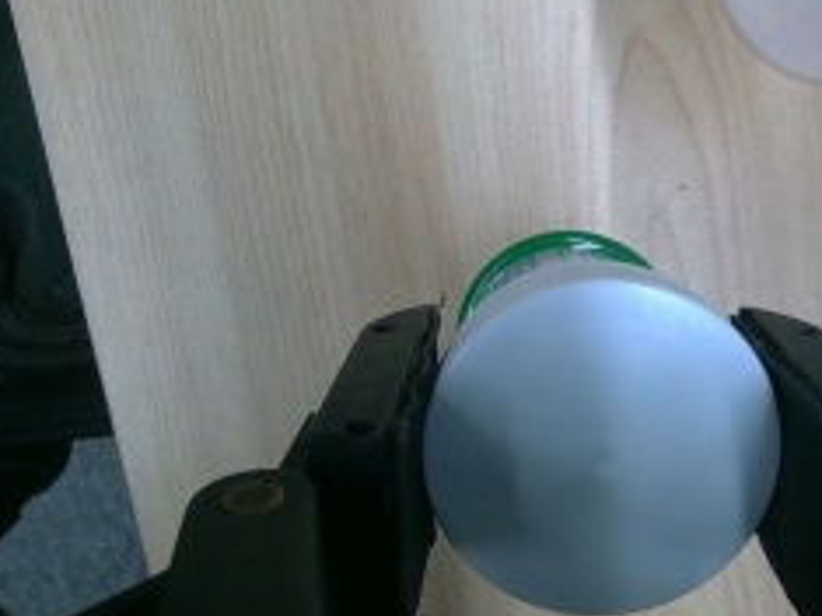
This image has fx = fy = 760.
**Question:** the small bottle at (599, 432), width
(in mm) Number only.
**Answer:** 40

